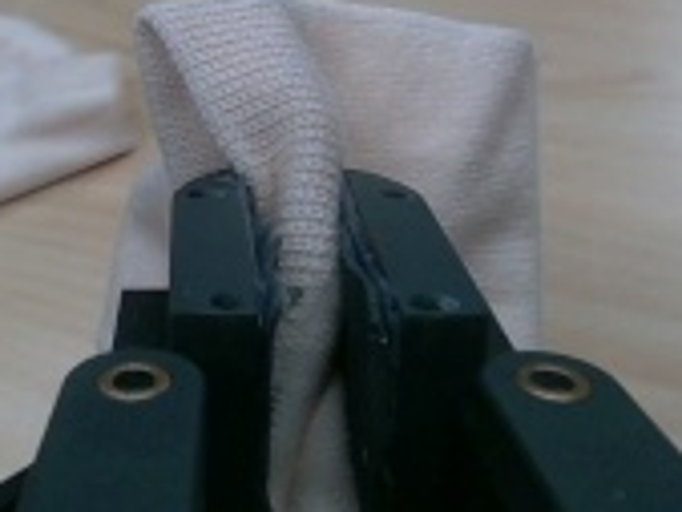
pale sock position in the image ... (x=377, y=94)
depth at the point at (x=458, y=139) ... 13 centimetres
greater camera distance (the point at (x=312, y=380), the point at (x=127, y=34)) ... the point at (x=127, y=34)
